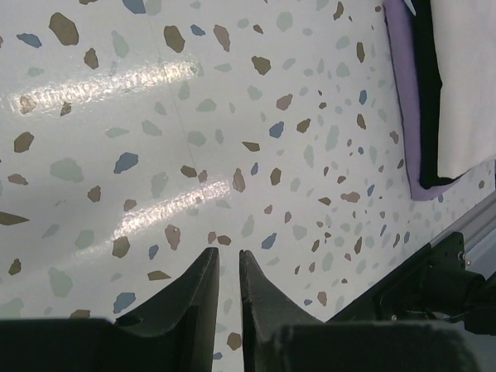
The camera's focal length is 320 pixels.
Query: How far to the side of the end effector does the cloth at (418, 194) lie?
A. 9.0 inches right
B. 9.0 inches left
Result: A
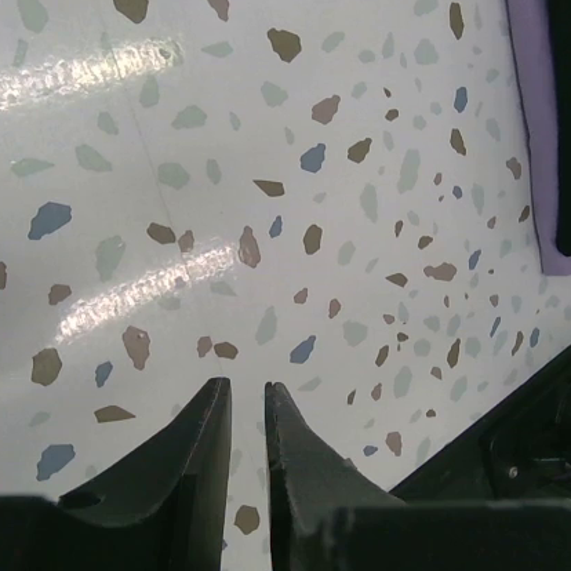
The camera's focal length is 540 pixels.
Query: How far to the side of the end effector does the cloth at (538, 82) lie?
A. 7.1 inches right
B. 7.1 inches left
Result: A
